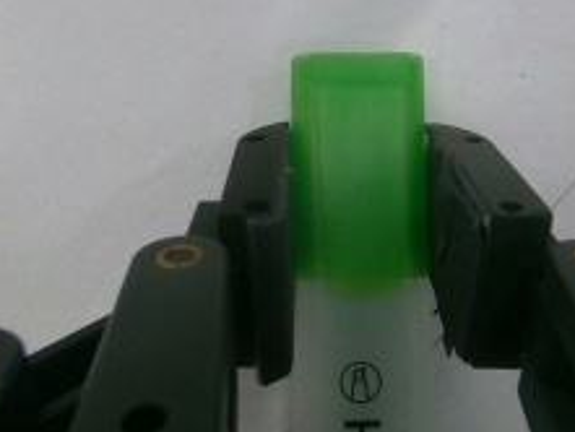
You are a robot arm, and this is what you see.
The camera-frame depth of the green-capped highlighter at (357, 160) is 88 mm.
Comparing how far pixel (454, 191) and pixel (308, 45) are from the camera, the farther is pixel (308, 45).
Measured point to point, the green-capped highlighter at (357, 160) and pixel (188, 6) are 50 mm apart.
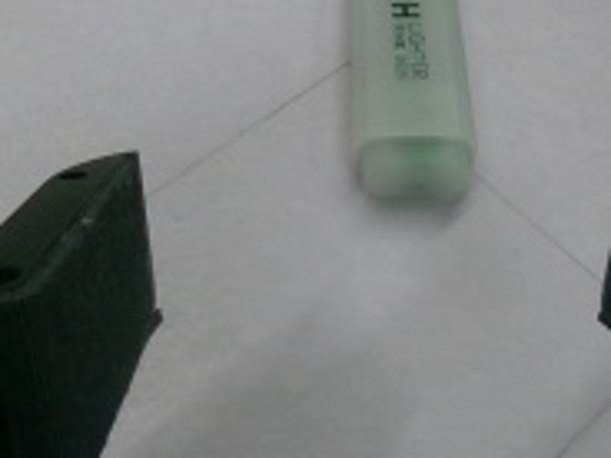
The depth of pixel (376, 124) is 148 mm.
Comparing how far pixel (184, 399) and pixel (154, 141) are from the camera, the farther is pixel (154, 141).
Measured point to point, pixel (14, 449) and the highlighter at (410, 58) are 112 mm apart.
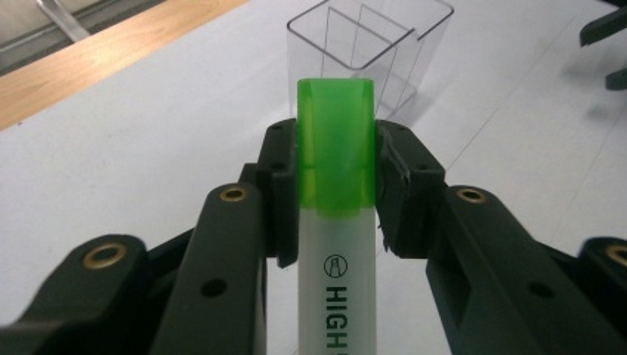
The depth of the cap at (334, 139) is 90 mm.
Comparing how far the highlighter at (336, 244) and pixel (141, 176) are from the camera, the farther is pixel (141, 176).
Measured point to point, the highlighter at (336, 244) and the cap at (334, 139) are 29 mm apart.
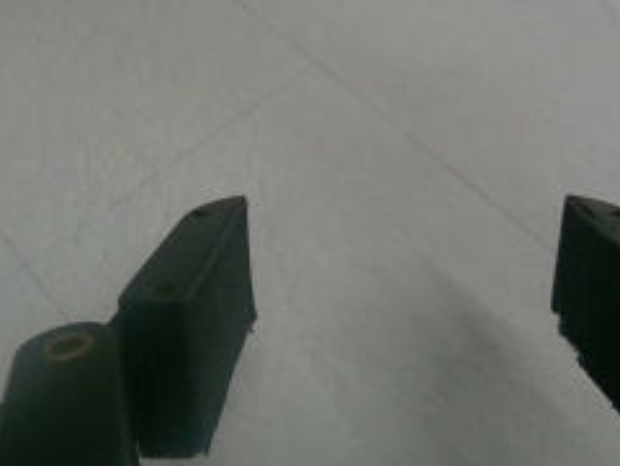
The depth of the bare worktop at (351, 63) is 165 mm.
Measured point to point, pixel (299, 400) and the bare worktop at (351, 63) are 97 mm apart.
